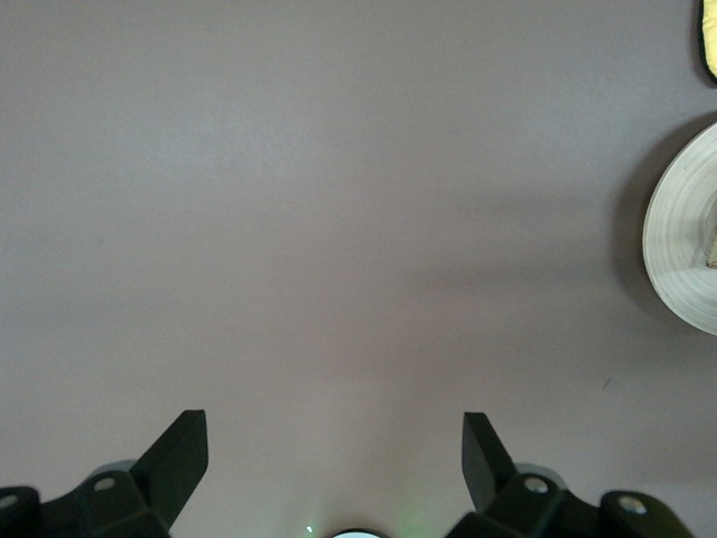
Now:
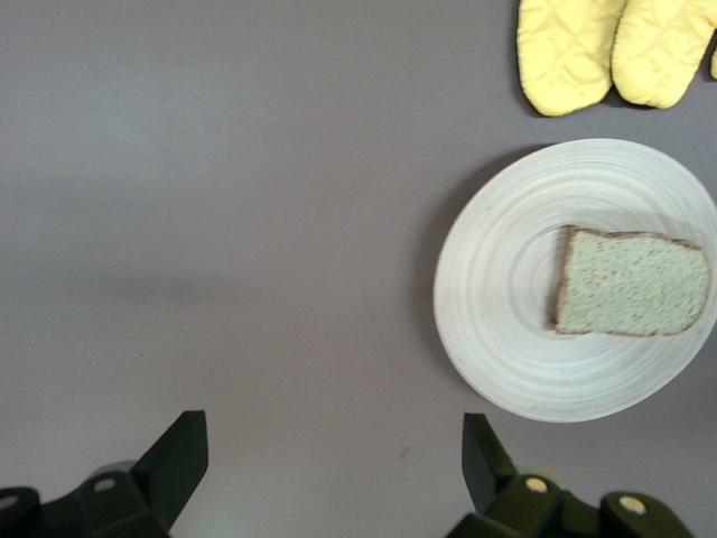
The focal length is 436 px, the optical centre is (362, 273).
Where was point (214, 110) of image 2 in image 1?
[451, 117]
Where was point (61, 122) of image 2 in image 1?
[332, 141]
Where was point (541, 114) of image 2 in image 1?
out of view
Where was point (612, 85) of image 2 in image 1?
out of view
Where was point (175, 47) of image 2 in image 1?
[421, 72]
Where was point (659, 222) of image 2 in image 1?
out of view
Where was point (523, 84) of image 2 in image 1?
[709, 62]
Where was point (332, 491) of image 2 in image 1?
[547, 423]
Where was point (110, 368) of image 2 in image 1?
[365, 335]
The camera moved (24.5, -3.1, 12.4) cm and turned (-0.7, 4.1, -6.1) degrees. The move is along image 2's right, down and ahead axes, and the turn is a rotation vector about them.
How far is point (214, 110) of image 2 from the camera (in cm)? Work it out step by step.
In image 1: (451, 117)
Lens distortion: small
Corrected for the turn = (451, 117) rotated by (0.7, -4.1, 6.1) degrees = (435, 122)
Parallax in x = 435 - 214 = 221 px
Pixels from centre = 435 - 362 = 73 px
Depth = (focal length × move right - pixels from centre × move ahead) / parallax = (436 × 24.5 - 73 × 12.4) / 221 = (10682 - 905.2) / 221 = 9776.8 / 221 = 44.2 cm
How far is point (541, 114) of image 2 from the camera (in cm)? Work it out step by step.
In image 1: out of view, so can't triangulate
Depth by eye ≈ 43.8 cm
